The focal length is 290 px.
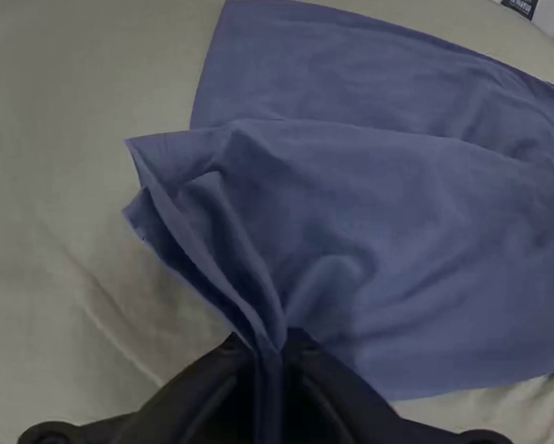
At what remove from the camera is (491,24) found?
0.420m

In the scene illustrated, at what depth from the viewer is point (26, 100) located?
0.160 m

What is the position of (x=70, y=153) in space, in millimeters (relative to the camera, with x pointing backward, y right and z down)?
(-144, -124, -40)

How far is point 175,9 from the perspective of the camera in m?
0.233

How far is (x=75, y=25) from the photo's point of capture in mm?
214

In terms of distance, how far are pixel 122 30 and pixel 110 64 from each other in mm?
62

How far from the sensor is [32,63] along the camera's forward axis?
0.181 m

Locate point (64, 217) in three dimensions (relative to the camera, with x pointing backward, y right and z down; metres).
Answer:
(-0.128, -0.111, -0.001)

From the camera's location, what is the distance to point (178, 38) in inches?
8.09

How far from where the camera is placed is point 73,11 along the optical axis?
231mm

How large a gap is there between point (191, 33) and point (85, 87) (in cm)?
10.2

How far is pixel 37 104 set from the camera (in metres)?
0.159
